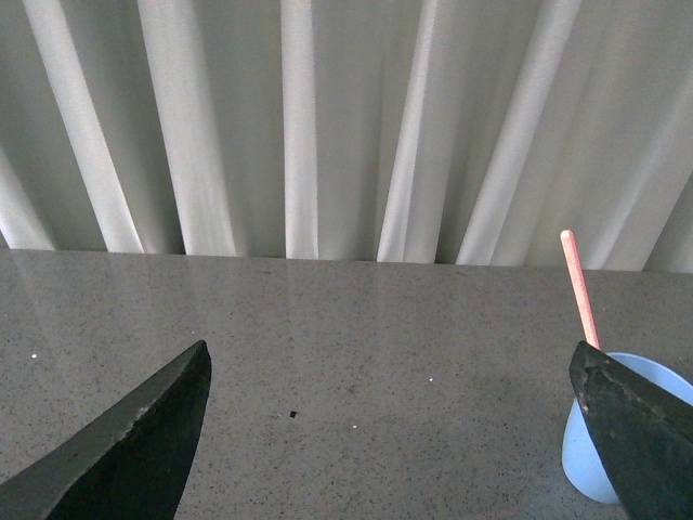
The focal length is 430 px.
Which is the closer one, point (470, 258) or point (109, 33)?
point (109, 33)

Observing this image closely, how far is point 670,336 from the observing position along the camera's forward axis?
1.715ft

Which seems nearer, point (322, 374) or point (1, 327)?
point (322, 374)

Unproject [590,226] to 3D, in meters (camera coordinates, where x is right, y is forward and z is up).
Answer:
(0.357, 0.629, 0.058)

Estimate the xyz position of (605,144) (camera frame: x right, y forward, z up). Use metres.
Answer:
(0.337, 0.558, 0.159)

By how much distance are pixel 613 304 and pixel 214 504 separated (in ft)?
1.762

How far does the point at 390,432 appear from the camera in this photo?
39.3 centimetres

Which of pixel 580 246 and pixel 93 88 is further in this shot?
pixel 580 246

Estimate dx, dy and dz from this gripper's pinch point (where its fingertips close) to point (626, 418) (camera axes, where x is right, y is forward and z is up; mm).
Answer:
(44, -20, -8)

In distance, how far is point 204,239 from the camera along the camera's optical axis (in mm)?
627

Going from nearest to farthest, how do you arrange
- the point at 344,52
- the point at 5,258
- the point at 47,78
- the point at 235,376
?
1. the point at 235,376
2. the point at 344,52
3. the point at 47,78
4. the point at 5,258

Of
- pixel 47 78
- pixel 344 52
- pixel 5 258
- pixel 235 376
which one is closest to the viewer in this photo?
pixel 235 376

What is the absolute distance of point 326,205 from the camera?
590mm

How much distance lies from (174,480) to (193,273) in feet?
1.806

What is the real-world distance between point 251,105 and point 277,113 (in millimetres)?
33

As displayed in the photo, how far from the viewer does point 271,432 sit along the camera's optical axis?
390 mm

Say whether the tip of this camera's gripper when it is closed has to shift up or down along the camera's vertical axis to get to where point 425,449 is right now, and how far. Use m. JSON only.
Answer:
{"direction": "down", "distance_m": 0.140}

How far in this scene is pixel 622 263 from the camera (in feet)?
2.107

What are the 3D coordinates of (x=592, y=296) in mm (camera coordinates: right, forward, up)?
(339, 592, -41)

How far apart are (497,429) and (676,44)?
0.469m

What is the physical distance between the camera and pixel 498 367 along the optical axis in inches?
18.37

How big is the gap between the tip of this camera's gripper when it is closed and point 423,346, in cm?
40.5

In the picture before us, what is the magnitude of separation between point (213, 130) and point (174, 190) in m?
0.108

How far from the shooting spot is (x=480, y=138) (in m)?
0.567

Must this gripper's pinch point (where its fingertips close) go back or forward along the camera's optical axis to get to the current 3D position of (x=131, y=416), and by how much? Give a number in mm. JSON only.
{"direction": "back", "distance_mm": 29}

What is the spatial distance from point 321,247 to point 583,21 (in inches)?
16.19

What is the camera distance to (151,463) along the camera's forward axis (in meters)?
0.074
